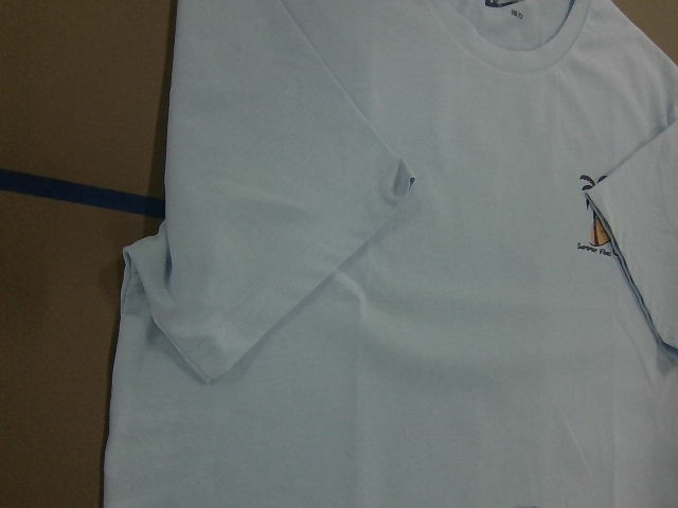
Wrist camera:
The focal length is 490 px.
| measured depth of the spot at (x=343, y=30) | 31.9 cm |
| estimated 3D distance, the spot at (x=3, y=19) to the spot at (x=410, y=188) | 24.1 cm |
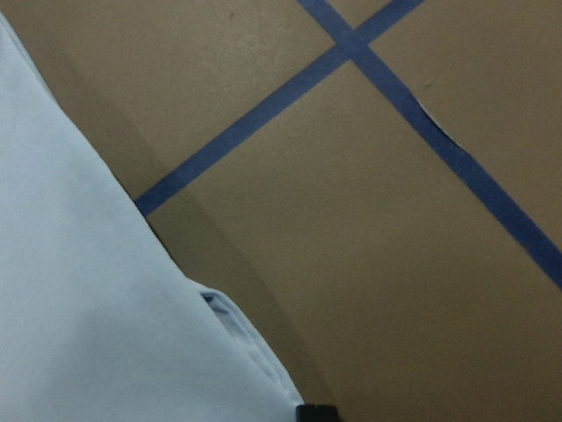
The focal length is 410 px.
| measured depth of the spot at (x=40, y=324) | 18.1 cm |
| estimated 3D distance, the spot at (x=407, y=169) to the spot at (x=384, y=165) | 1.0 cm |
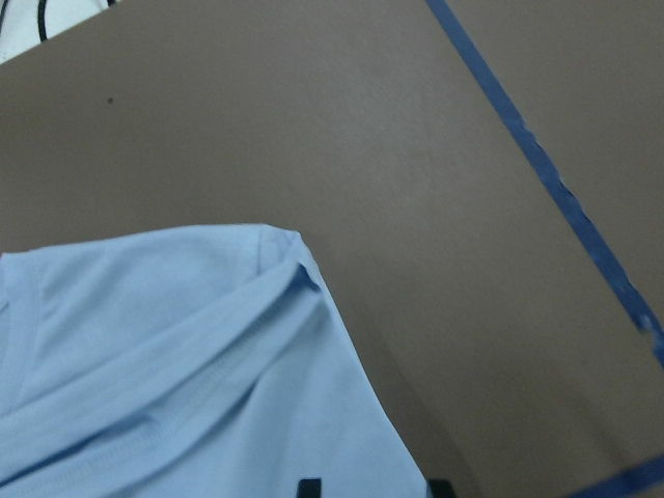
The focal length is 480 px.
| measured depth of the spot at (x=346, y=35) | 30.3 cm |
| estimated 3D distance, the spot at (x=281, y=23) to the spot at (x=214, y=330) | 20.2 cm |
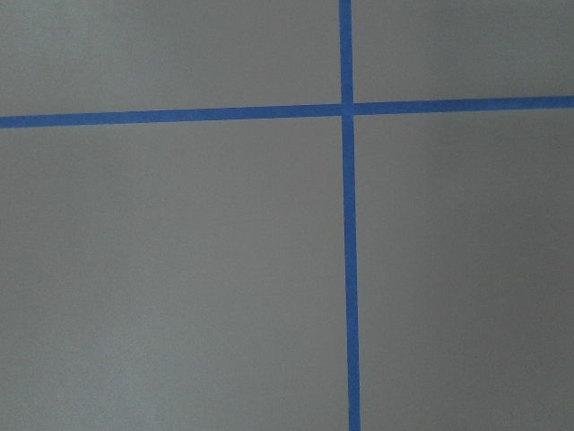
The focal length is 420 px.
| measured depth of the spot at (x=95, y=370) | 37.2 cm |
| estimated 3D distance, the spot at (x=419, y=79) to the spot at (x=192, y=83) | 19.0 cm |
